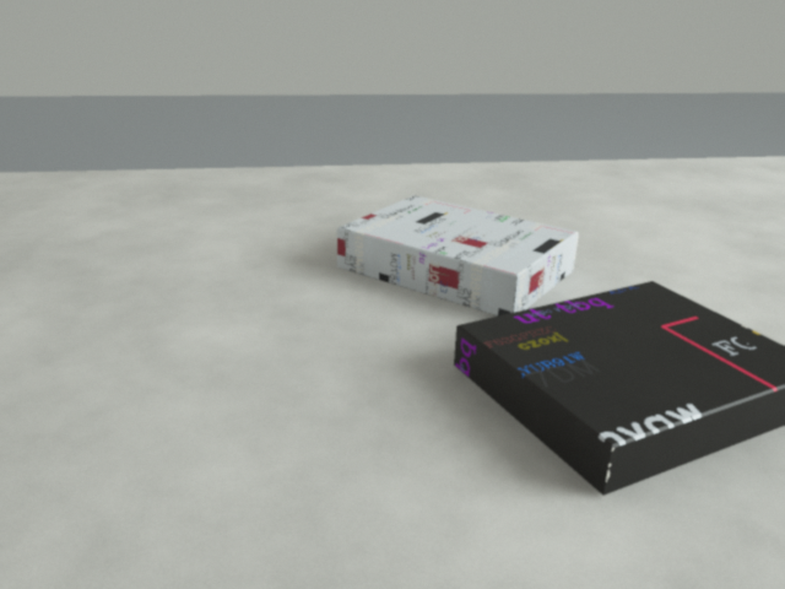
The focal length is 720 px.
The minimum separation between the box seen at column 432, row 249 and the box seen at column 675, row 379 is 1.0 inches.
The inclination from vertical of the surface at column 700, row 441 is 0 degrees.
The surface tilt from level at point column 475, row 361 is 90 degrees.
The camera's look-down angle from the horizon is 25 degrees.
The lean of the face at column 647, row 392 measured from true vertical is 90 degrees.
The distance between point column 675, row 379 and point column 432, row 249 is 5.6 inches.
